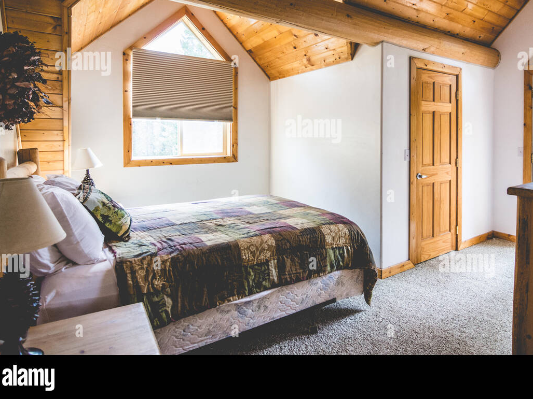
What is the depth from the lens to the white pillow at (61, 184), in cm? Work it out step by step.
Edge pixels: (46, 175), (78, 187)
Physical size across the line of sight ≈ 23.2 cm
Size in pixels = √((78 − 46)² + (187 − 175)²) = 34 px
Focal length ≈ 330 px
Depth = focal length × physical size / size in pixels = 330 × 23.2 / 34 = 225.2 cm
